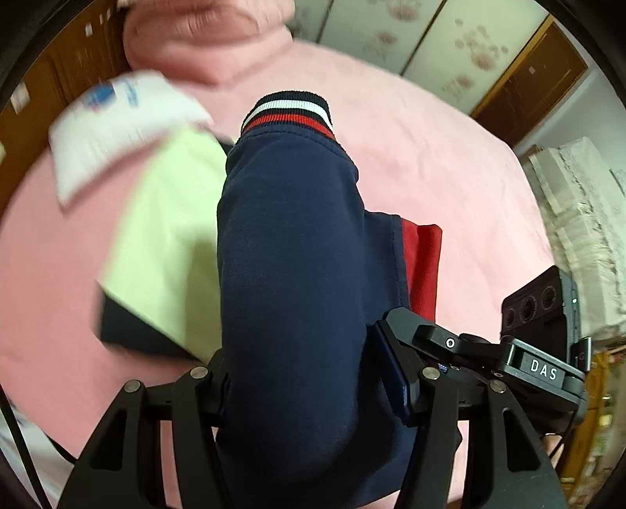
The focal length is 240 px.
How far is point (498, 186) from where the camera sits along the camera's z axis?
75.2 centimetres

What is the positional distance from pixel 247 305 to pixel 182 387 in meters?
0.037

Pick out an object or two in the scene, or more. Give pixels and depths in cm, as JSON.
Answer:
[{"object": "pink bed cover", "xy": [430, 165], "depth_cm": 64.2}, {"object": "folded navy jacket", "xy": [294, 274], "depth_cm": 8.4}]

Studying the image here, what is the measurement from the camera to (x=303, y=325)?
0.078m

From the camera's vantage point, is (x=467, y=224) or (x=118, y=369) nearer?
(x=118, y=369)

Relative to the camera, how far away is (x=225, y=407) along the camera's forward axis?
6.9 centimetres

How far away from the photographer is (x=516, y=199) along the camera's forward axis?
2.536ft

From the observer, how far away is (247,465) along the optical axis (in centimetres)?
6.1

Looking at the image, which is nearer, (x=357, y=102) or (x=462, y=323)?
(x=462, y=323)

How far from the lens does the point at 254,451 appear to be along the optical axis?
0.202ft

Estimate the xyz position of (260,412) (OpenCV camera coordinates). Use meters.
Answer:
(-0.017, 0.047, 0.065)

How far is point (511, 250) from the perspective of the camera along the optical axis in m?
0.618

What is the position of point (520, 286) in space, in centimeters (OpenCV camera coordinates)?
(66.8, 7.1, 56.9)

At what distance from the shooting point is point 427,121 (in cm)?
78.0

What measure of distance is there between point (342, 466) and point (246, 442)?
0.037m

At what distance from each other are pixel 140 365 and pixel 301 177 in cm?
37.1

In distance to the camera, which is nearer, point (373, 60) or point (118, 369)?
point (118, 369)

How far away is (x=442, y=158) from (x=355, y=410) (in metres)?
0.848
